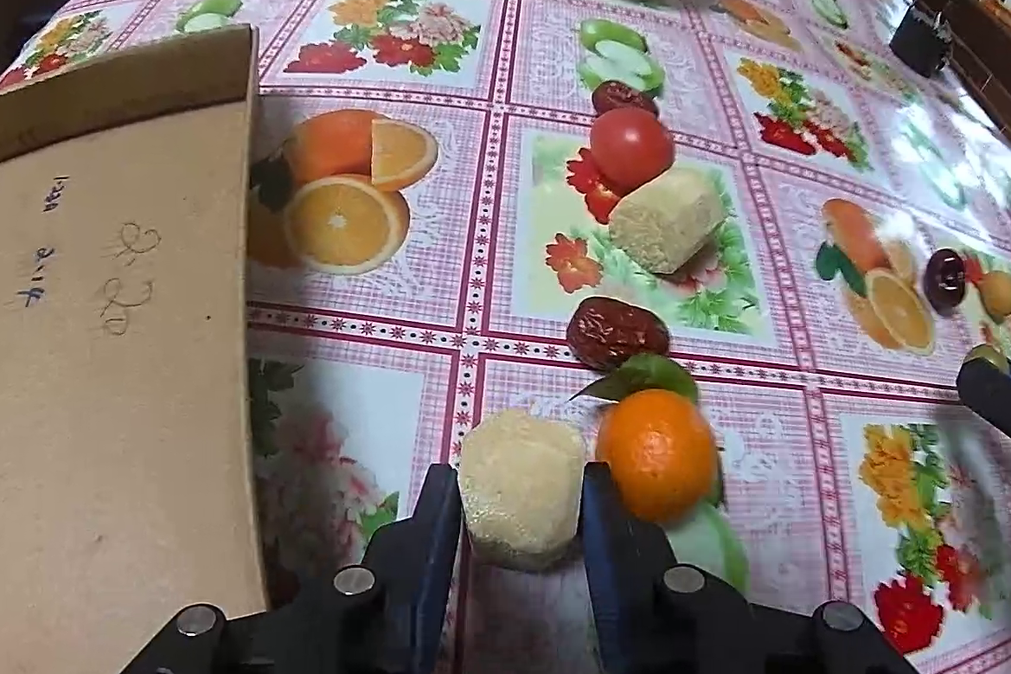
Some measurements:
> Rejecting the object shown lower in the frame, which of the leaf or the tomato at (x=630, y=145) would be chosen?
the tomato
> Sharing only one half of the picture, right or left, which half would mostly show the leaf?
right
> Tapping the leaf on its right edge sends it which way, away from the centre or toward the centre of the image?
toward the centre
